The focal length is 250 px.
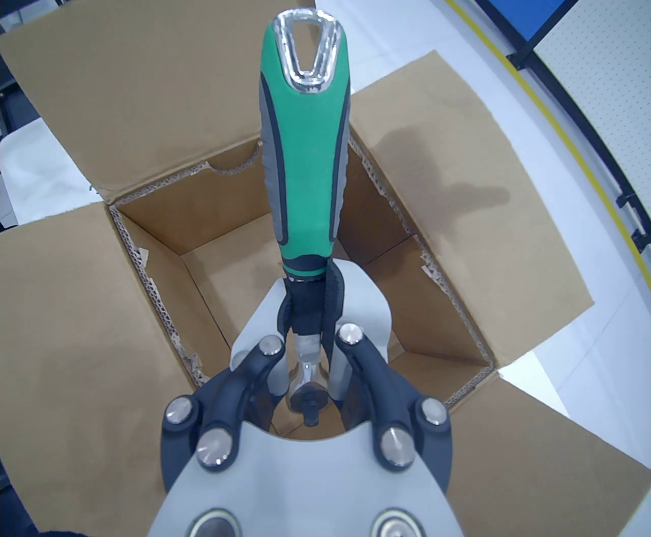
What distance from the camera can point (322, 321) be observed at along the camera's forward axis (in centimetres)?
12.1

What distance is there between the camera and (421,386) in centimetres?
25.9

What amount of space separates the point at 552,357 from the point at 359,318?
1634 mm

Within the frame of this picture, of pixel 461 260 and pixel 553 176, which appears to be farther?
pixel 553 176

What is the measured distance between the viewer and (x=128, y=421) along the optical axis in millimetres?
164

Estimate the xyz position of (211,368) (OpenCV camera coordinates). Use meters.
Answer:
(-0.095, 0.088, 0.227)

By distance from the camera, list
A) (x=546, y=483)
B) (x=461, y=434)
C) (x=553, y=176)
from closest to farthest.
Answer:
(x=546, y=483), (x=461, y=434), (x=553, y=176)

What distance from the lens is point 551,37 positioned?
1.245 meters

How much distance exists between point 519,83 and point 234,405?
2385 mm

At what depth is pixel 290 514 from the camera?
0.155 ft

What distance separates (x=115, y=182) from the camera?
192mm

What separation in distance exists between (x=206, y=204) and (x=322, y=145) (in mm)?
231

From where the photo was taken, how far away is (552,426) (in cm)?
17.1

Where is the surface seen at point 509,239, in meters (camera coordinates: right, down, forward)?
(0.185, -0.032, 0.222)

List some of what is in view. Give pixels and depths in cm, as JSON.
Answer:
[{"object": "open cardboard box", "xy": [77, 305], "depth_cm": 17.2}, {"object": "green-handled ratchet", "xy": [303, 167], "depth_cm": 8.3}]

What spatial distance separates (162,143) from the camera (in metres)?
0.196

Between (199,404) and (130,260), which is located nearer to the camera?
(199,404)

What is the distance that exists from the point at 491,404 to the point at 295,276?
0.215 meters
